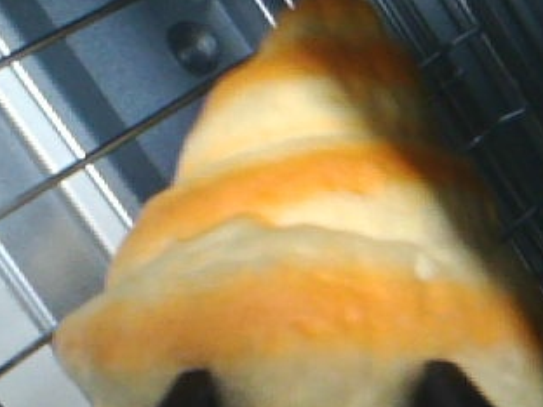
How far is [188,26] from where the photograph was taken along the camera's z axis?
242 millimetres

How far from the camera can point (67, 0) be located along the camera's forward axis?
221mm

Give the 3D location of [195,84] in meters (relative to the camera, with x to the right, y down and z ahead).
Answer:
(-0.021, -0.033, 0.236)

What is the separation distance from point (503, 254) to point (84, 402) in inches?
4.21

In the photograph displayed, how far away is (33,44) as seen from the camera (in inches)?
8.24

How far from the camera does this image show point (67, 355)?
0.136 meters

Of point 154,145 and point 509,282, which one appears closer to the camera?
point 509,282

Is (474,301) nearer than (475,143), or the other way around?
(474,301)

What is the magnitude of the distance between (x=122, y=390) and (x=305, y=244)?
0.034 metres

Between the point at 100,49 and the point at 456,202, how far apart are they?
4.78 inches

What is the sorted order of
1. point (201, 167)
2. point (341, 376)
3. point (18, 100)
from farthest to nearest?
point (18, 100)
point (201, 167)
point (341, 376)

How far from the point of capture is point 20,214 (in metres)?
0.201

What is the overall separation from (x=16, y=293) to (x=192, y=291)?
0.295 ft

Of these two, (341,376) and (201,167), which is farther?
(201,167)

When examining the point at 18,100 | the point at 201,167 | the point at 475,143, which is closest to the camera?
the point at 201,167

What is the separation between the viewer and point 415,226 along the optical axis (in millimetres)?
126

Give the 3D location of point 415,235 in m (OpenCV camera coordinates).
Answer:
(0.021, 0.005, 0.125)

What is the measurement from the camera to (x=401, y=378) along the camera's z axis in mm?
115

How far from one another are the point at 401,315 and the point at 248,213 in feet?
0.098

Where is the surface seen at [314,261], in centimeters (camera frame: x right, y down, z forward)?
(0.6, 0.8, 12.0)

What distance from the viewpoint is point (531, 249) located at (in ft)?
0.896

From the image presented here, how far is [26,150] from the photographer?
8.02 inches
